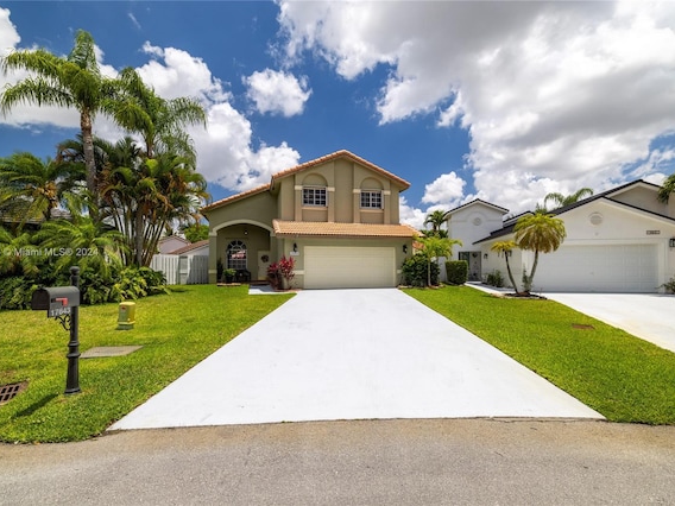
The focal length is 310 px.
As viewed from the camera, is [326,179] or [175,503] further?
[326,179]

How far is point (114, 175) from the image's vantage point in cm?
1447

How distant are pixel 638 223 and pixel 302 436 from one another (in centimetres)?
2152

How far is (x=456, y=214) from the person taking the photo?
23423mm

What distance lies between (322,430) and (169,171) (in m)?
15.3

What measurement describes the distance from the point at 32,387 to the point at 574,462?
704 centimetres

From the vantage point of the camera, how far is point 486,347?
22.7ft

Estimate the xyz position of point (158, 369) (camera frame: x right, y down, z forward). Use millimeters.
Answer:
(-3111, 2027, 5210)

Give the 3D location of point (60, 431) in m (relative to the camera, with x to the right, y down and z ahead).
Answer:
(-3.10, 1.99, 3.31)

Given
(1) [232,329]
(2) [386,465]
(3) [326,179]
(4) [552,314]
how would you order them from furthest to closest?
1. (3) [326,179]
2. (4) [552,314]
3. (1) [232,329]
4. (2) [386,465]

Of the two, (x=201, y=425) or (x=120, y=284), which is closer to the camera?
(x=201, y=425)

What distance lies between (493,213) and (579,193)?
9.90 meters

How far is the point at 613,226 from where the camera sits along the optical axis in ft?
55.5

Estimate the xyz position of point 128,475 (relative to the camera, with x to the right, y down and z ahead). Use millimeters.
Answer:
(-1909, 2033, 2733)

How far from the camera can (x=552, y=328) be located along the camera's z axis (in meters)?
8.93

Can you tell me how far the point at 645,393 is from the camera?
4659mm

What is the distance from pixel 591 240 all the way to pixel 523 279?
4.95 meters

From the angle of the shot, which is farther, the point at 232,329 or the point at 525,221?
the point at 525,221

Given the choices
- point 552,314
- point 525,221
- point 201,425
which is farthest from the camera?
point 525,221

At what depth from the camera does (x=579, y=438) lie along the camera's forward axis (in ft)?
11.5

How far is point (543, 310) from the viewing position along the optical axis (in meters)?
11.7

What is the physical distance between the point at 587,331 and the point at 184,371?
995 centimetres

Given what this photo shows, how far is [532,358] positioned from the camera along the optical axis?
6.25m
